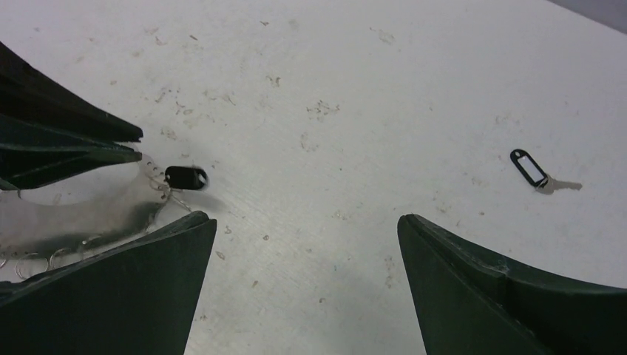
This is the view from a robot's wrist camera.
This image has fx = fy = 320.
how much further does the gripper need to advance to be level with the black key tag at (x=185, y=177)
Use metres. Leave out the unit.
0.122
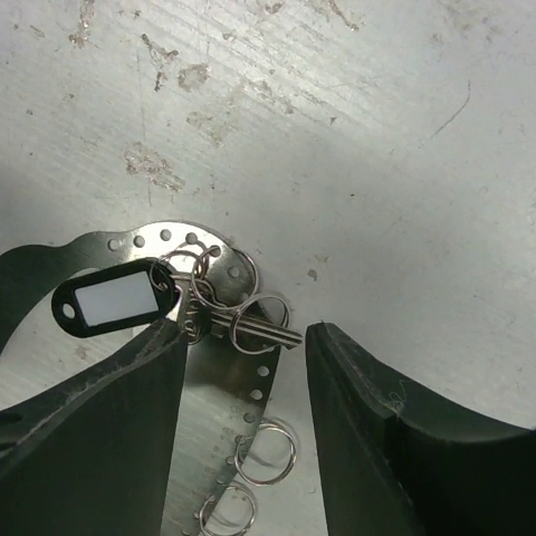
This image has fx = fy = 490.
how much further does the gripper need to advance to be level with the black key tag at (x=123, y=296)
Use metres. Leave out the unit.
0.021
